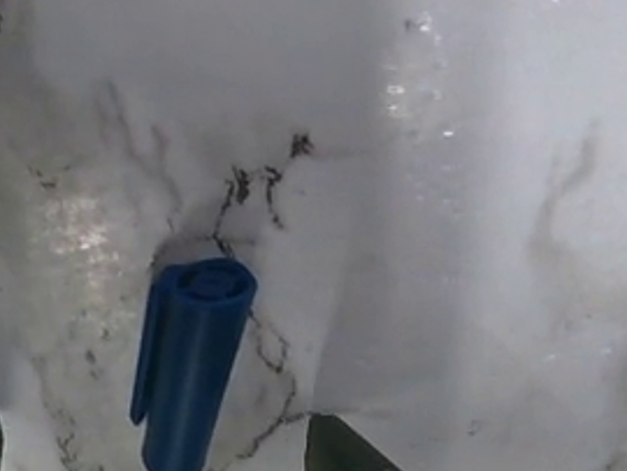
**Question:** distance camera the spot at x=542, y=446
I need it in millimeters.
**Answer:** approx. 167 mm

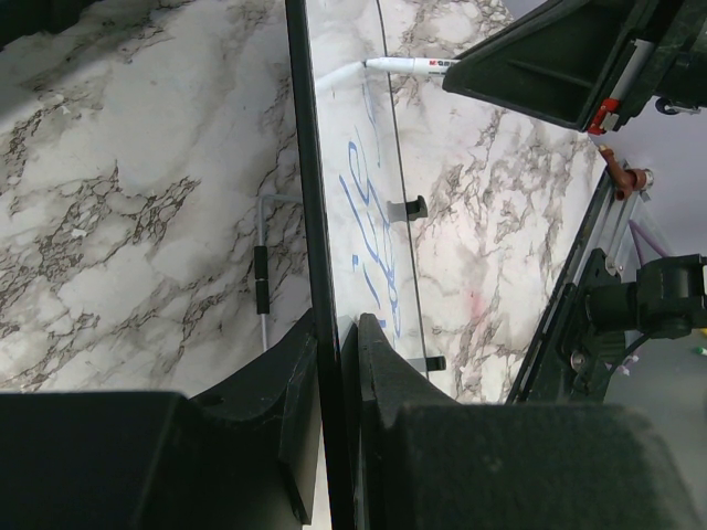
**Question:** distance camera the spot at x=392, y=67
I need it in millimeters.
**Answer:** approx. 258 mm

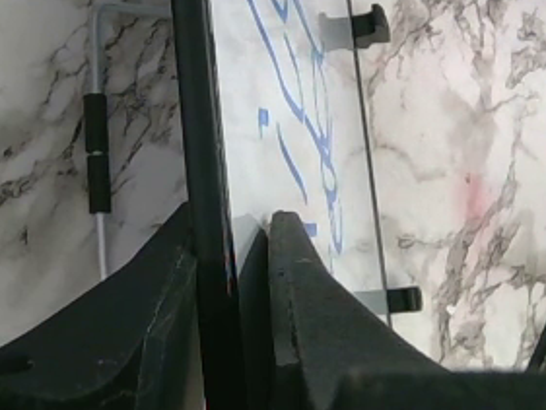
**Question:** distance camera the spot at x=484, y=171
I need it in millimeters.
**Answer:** approx. 488 mm

